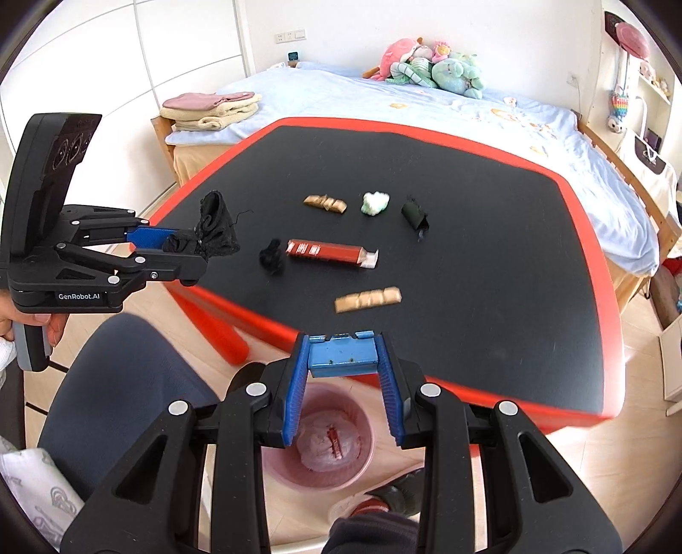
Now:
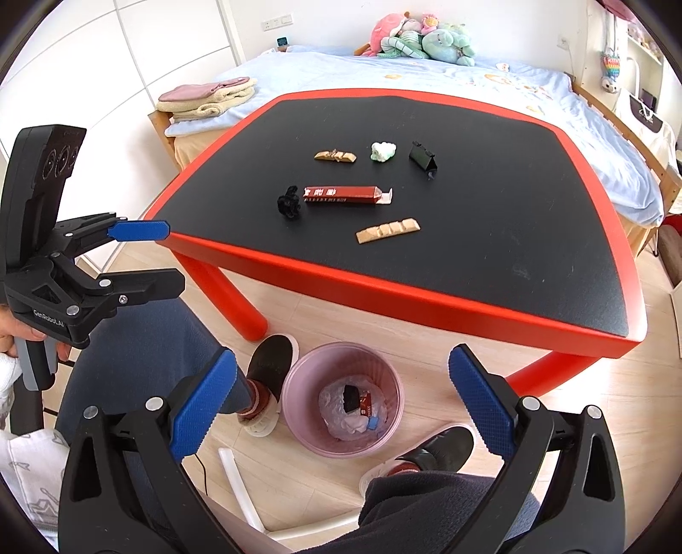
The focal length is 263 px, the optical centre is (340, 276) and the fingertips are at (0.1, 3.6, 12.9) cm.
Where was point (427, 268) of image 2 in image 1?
[402, 346]
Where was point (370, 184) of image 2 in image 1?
[356, 243]
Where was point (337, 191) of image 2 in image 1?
[321, 249]
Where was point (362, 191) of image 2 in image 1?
[346, 252]
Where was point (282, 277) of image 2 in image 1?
[260, 334]
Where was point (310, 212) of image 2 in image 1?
[292, 268]
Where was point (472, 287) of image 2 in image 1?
[446, 368]
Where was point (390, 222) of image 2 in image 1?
[371, 289]
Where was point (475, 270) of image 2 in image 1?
[452, 350]
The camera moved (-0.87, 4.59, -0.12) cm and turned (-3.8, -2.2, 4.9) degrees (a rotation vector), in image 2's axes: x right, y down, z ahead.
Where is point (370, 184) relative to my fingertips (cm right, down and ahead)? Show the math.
Match in image 1: (356, 243)
Lens distortion: too large to triangulate
Estimated depth ≈ 28.7 cm
Right of the camera ≈ 3.4 cm
Down from the camera ≈ -10.5 cm
From the fingertips = (right, down, depth) − fingertips = (3.4, -10.5, 28.7) − (0.1, 3.6, 12.9) = (3.3, -14.1, 15.8) cm
Between the fingers? no
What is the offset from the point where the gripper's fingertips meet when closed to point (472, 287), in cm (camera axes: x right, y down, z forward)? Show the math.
Match in image 1: (446, 368)
Lens distortion: too large to triangulate
Estimated depth ≈ 19.7 cm
Right of the camera ≈ 10.9 cm
Down from the camera ≈ 0.9 cm
From the fingertips = (right, down, depth) − fingertips = (10.9, 0.9, 19.7) − (0.1, 3.6, 12.9) = (10.8, -2.7, 6.8) cm
Between the fingers? no
